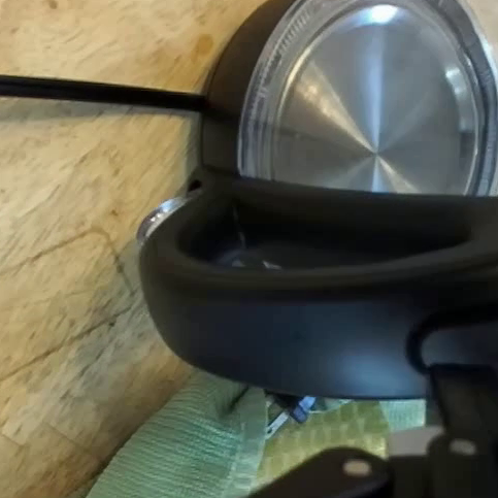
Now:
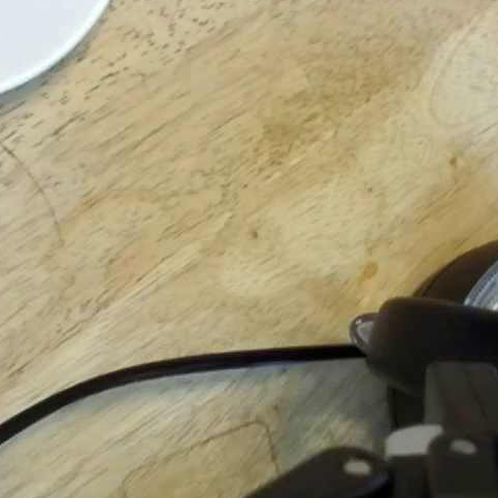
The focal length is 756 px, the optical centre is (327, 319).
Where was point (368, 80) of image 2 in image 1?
out of view
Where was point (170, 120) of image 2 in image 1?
out of view
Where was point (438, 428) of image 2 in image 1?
on the gripper
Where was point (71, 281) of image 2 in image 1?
out of view
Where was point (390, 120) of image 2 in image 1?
out of view
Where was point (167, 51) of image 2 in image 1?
out of view
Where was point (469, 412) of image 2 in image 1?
on the gripper
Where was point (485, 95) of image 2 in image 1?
out of view
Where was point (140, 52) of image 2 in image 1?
out of view
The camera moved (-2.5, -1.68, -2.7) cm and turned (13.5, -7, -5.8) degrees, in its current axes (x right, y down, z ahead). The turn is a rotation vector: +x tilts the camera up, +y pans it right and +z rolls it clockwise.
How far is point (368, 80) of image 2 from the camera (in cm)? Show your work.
Same point in image 1: out of view, so can't triangulate
Depth ≈ 35.9 cm
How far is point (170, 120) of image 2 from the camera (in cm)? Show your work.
Same point in image 1: out of view, so can't triangulate
Depth ≈ 31.3 cm
